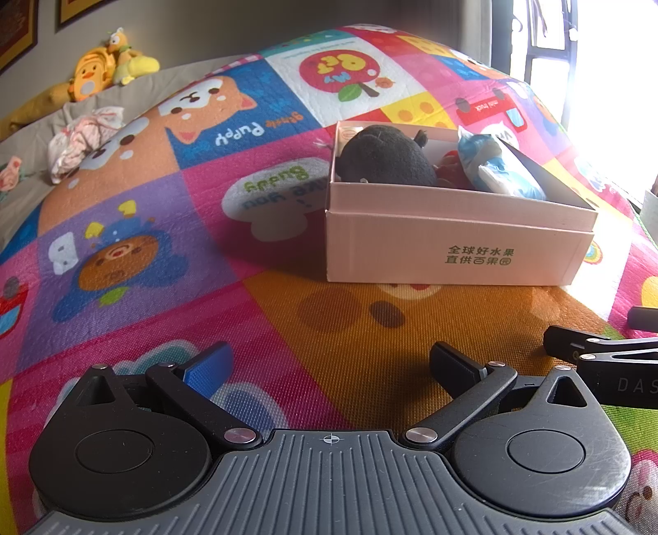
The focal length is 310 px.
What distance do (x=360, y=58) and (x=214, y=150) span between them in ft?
1.012

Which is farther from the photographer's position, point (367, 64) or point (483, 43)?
point (483, 43)

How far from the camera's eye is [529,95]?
45.8cm

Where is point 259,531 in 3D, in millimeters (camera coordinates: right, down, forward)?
(-11, 41, 35)

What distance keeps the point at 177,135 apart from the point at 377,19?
1.086 metres

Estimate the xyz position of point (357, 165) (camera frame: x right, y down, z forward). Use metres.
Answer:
(0.020, -0.075, 0.208)

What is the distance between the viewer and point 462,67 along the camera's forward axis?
46.8 centimetres

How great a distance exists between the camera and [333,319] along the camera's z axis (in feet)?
0.585

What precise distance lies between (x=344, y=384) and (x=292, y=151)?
0.301m

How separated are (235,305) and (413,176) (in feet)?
0.485

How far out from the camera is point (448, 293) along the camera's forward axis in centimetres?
19.4

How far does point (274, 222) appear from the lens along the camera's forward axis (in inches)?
10.64

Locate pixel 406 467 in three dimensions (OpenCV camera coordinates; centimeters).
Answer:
(1.5, 3.9, 5.1)

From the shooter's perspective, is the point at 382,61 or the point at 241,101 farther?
the point at 382,61

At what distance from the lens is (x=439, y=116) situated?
0.410m

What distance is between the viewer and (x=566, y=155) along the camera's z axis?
17.41 inches

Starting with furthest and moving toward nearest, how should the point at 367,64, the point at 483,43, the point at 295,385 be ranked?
the point at 483,43
the point at 367,64
the point at 295,385

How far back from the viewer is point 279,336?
0.550 feet

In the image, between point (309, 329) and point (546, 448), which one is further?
point (309, 329)

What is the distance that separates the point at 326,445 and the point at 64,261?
32.5 centimetres

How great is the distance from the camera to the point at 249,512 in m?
0.039

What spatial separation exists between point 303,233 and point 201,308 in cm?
10.7

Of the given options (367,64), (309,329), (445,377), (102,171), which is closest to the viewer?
(445,377)
